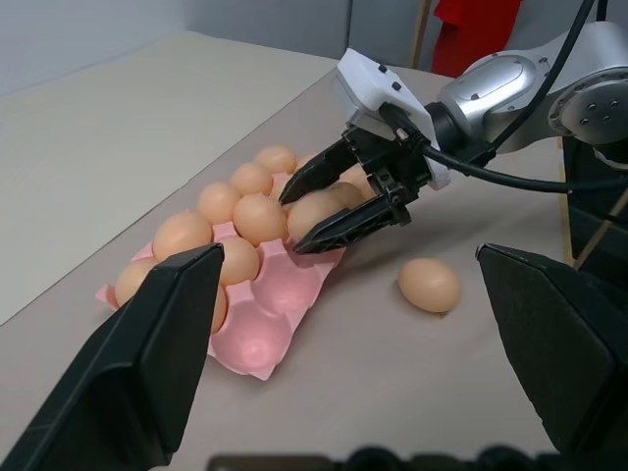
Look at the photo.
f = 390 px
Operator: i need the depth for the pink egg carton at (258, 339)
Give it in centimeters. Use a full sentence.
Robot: Looking through the camera, the pink egg carton at (258, 339) is about 26.2 cm away.
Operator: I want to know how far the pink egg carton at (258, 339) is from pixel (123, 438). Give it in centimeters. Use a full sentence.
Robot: The vector from the pink egg carton at (258, 339) to pixel (123, 438) has a length of 20.4 cm.
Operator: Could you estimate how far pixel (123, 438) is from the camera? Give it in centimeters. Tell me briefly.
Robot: Pixel (123, 438) sits 6.2 cm from the camera.
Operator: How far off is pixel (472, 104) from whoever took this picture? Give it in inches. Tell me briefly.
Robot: From the lens, pixel (472, 104) is about 10.0 in away.
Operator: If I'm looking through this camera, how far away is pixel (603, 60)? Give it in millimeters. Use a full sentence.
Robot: From the viewpoint of this photo, pixel (603, 60) is 225 mm away.
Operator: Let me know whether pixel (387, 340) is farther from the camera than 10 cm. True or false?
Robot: true
